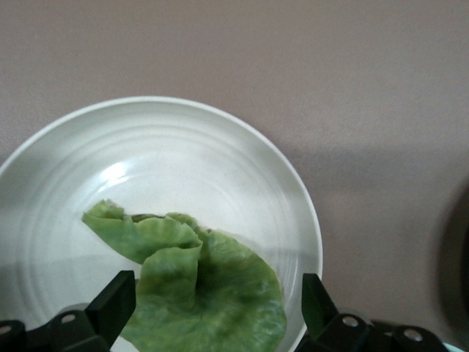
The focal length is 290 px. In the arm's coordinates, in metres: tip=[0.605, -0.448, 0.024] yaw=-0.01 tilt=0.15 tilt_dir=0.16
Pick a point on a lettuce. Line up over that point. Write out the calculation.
Lettuce: pixel (201, 286)
Spot straight below the gripper: (216, 276)
Offset right in the picture ≈ -0.010 m
Offset up in the picture ≈ -0.007 m
Picture right, in the arm's axes = (cos(yaw), sin(yaw)) = (cos(-0.01), sin(-0.01)) = (1.000, -0.010)
Picture up, in the arm's axes = (-sin(yaw), cos(yaw)) = (0.010, 1.000)
Move = offset right × picture right + offset up × picture up = -0.010 × (1.000, -0.010) + (-0.007) × (0.010, 1.000) = (-0.010, -0.007) m
Target = tip + move = (0.605, -0.448) + (-0.010, -0.007) = (0.595, -0.455) m
Distance to move = √((-0.010)² + (-0.007)²) = 0.012 m
Lined up before the move (within 0.02 m)? 0.012 < 0.02, so yes
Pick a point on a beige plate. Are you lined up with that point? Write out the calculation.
Beige plate: pixel (220, 162)
Spot straight below the gripper: (216, 276)
Offset right in the picture ≈ 0.004 m
Offset up in the picture ≈ 0.072 m
Picture right, in the arm's axes = (cos(yaw), sin(yaw)) = (cos(-0.01), sin(-0.01)) = (1.000, -0.010)
Picture up, in the arm's axes = (-sin(yaw), cos(yaw)) = (0.010, 1.000)
Move = offset right × picture right + offset up × picture up = 0.004 × (1.000, -0.010) + 0.072 × (0.010, 1.000) = (0.005, 0.072) m
Target = tip + move = (0.605, -0.448) + (0.005, 0.072) = (0.610, -0.376) m
Distance to move = √(0.005² + 0.072²) = 0.072 m
Lined up (within 0.02 m)? 0.072 ≥ 0.02, so no
